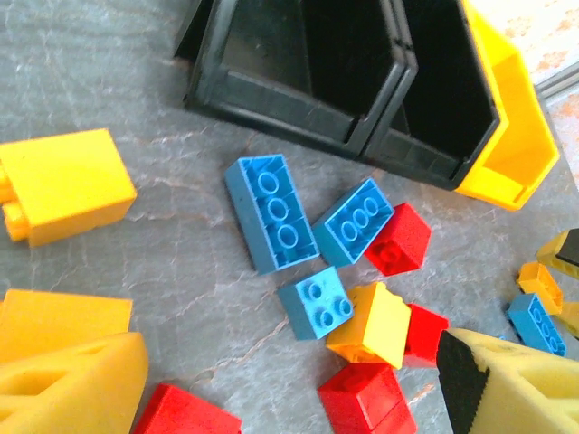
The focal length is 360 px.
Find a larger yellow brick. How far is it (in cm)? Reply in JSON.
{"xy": [68, 185], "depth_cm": 13.2}
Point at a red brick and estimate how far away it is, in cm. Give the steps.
Position in the image: (366, 398)
Opposite edges: (320, 398), (404, 398)
Apparent size = 404 - 320 = 84 px
Actual size ≈ 4.6 cm
Distance = focal length * actual size / apparent size = 360 * 4.6 / 84 = 19.7 cm
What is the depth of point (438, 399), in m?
0.256
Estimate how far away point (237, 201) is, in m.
0.199
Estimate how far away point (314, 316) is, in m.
0.193
